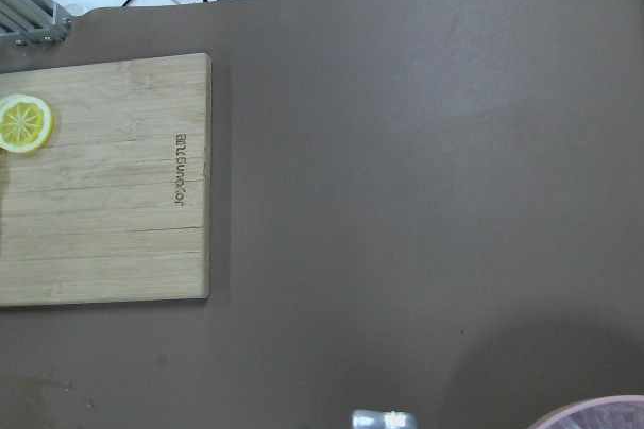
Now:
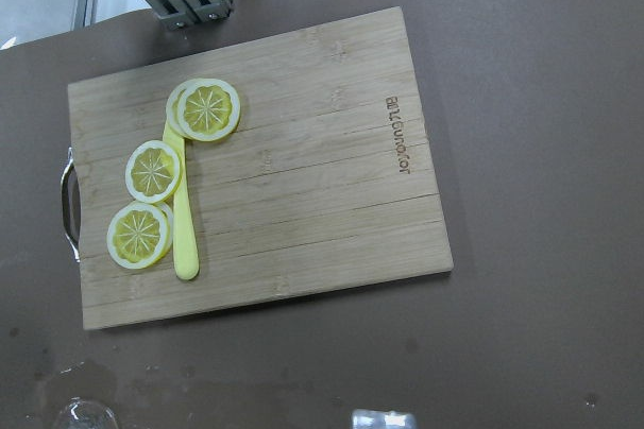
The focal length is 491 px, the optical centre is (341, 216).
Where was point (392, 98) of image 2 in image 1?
[182, 135]
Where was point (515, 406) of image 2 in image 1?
[237, 427]
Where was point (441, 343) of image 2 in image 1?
[187, 362]
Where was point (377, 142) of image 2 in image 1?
[161, 173]
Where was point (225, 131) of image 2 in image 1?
[33, 145]
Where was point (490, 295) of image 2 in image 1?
[236, 324]
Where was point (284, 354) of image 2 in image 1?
[53, 353]
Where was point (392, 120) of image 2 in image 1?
[178, 155]
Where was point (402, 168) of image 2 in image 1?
[177, 200]
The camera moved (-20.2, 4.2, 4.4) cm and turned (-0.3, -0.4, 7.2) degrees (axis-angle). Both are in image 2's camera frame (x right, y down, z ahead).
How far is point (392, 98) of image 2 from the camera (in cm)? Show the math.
Match in image 1: (182, 135)
Lens distortion: small
With the camera's turn undone = (182, 135) rotated by (0.3, 0.4, -7.2) degrees = (177, 153)
Parallax in x = 177 − 392 = -215 px
Pixels from centre = 177 − 341 = -164 px
Depth = (focal length × move right − pixels from centre × move ahead) ÷ parallax = (491 × (-20.2) − (-164) × 4.4) ÷ (-215) = (-9918.2 − (-721.6)) ÷ (-215) = -9196.6 ÷ (-215) = 42.8 cm
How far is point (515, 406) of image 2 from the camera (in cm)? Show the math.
Match in image 1: (237, 427)
Lens distortion: small
With the camera's turn undone = (237, 427) rotated by (0.3, 0.4, -7.2) degrees = (268, 435)
Parallax in x = 268 − 515 = -247 px
Pixels from centre = 268 − 341 = -73 px
Depth = (focal length × move right − pixels from centre × move ahead) ÷ parallax = (491 × (-20.2) − (-73) × 4.4) ÷ (-247) = (-9918.2 − (-321.2)) ÷ (-247) = -9597 ÷ (-247) = 38.9 cm
